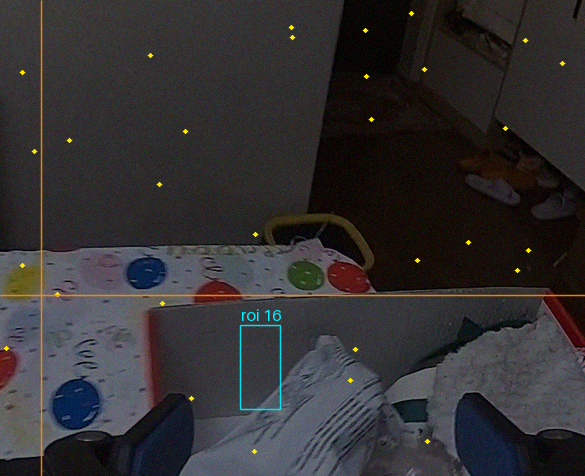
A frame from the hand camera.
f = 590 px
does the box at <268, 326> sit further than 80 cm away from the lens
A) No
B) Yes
A
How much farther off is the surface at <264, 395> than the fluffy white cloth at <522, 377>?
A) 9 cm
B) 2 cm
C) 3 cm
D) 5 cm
A
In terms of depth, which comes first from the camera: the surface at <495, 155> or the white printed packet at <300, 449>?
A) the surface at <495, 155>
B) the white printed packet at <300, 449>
B
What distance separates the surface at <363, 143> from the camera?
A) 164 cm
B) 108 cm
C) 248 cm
C
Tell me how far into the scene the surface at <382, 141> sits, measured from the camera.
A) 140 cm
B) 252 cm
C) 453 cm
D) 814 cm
B
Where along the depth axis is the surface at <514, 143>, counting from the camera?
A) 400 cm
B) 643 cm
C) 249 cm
C
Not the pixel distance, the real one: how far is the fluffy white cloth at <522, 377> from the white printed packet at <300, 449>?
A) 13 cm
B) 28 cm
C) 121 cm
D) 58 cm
A
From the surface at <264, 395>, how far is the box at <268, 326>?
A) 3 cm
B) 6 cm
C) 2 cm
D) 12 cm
B
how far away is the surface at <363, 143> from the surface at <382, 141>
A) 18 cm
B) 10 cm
B
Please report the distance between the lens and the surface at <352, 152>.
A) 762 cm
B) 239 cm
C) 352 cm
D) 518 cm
B
